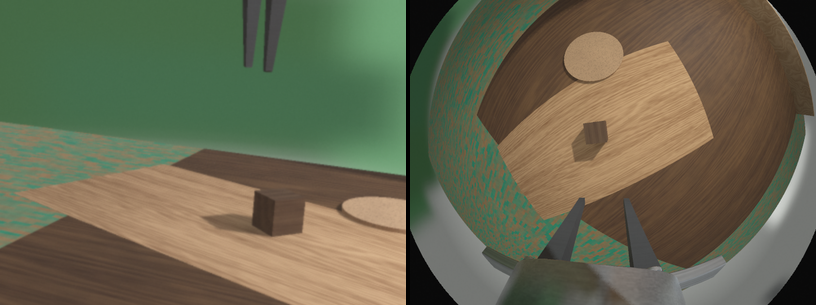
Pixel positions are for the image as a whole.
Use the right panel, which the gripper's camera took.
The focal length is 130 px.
[INFO] 3D dist the coaster @ <593, 56> to the block @ <595, 132> (millimeters): 132
[INFO] the block @ <595, 132> depth from viewpoint (millimeters): 189
[INFO] depth to the coaster @ <593, 56> (millimeters): 185
[INFO] estimated depth of pixel <550, 85> (millimeters): 201
[INFO] depth to pixel <595, 19> (millimeters): 167
[INFO] viewer distance to pixel <523, 110> (millimeters): 211
[INFO] distance camera to pixel <567, 108> (millimeters): 211
